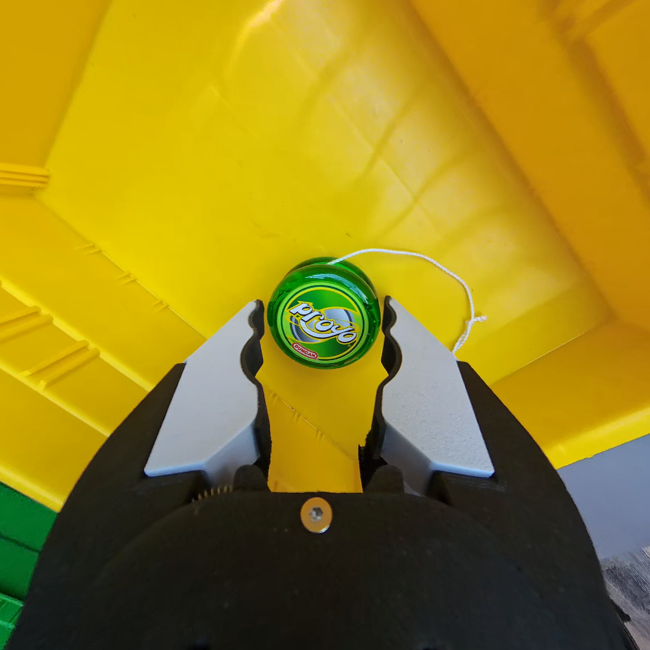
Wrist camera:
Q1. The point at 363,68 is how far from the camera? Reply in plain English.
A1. The distance from the camera to the point at 363,68 is 11.4 centimeters.

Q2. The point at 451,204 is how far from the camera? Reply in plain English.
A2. The distance from the camera to the point at 451,204 is 13.1 centimeters.

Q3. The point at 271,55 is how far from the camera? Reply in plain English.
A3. The distance from the camera to the point at 271,55 is 11.5 centimeters.

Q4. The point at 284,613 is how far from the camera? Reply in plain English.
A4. The distance from the camera to the point at 284,613 is 4.0 centimeters.

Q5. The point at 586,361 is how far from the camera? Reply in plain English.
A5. The distance from the camera to the point at 586,361 is 13.9 centimeters.

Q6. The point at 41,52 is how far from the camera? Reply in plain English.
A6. The distance from the camera to the point at 41,52 is 10.8 centimeters.

